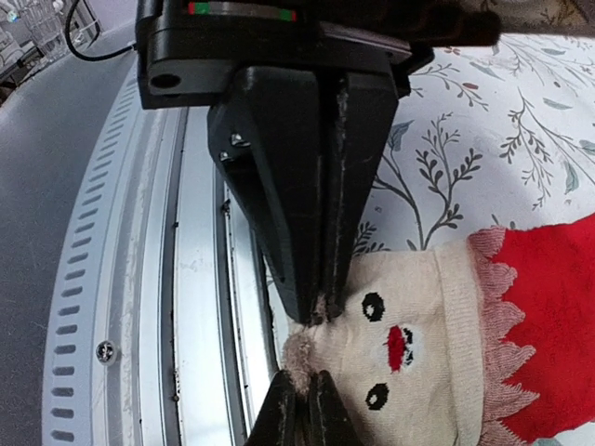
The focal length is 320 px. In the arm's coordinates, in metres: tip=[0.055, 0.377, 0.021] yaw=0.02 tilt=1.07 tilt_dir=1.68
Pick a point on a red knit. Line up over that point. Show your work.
Red knit: pixel (552, 257)
Going straight down, the gripper lands at: (303, 383)
Gap right in the picture ≈ 0.101 m
Gap up in the picture ≈ 0.031 m
Picture right, in the arm's axes = (cos(yaw), sin(yaw)) = (cos(0.02), sin(0.02)) = (1.000, 0.020)
Picture up, in the arm's axes = (-sin(yaw), cos(yaw)) = (-0.020, 1.000)
Move = gap right × picture right + gap up × picture up = 0.101 × (1.000, 0.020) + 0.031 × (-0.020, 1.000) = (0.100, 0.033) m
New position = tip + move = (0.055, 0.377) + (0.100, 0.033) = (0.155, 0.410) m
Length of the move = √(0.100² + 0.033²) = 0.105 m
Already lined up (within 0.02 m)? 0.105 ≥ 0.02, so no
